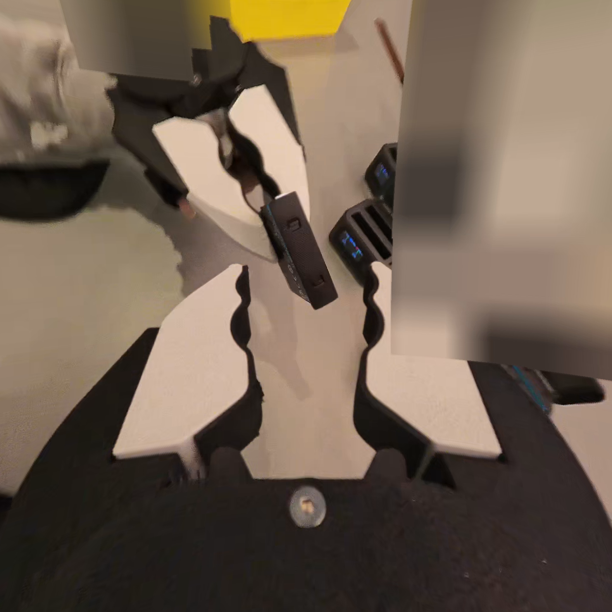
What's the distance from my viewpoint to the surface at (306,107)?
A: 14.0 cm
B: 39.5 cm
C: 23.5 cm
B
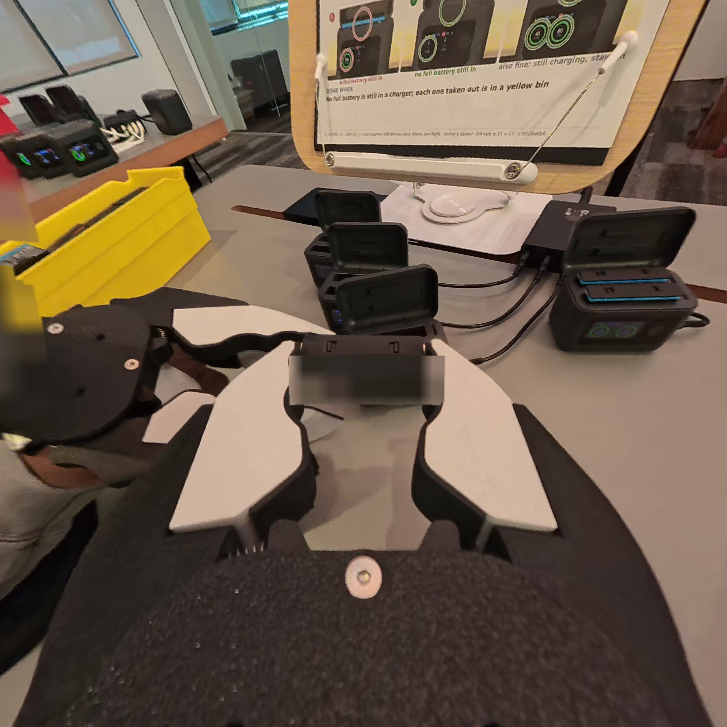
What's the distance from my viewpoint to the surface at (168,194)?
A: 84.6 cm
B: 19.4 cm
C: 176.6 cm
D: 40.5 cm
D
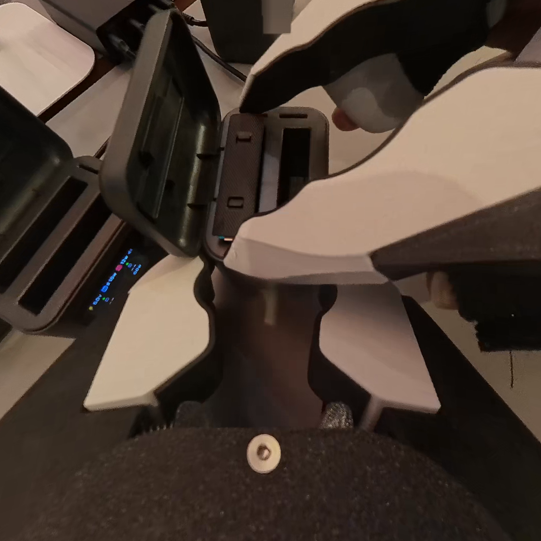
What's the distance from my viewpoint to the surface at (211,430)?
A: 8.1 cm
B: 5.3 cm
B
